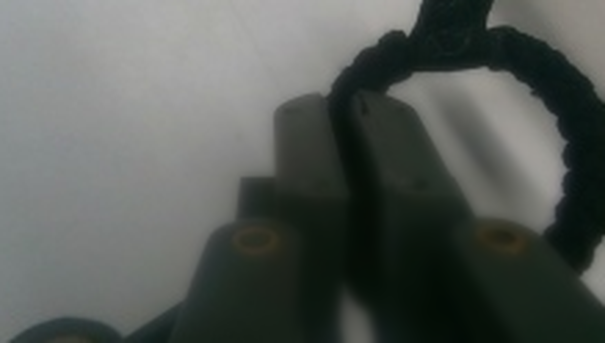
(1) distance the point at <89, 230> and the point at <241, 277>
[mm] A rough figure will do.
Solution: 85
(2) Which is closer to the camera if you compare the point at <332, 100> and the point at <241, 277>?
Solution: point at <241, 277>
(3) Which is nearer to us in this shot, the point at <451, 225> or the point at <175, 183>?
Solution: point at <451, 225>
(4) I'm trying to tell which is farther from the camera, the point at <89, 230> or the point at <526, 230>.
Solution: point at <89, 230>
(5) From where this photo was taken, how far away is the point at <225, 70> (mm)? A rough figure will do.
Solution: 149
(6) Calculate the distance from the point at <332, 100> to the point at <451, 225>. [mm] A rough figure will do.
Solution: 51
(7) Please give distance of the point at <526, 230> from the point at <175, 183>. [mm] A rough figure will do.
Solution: 89
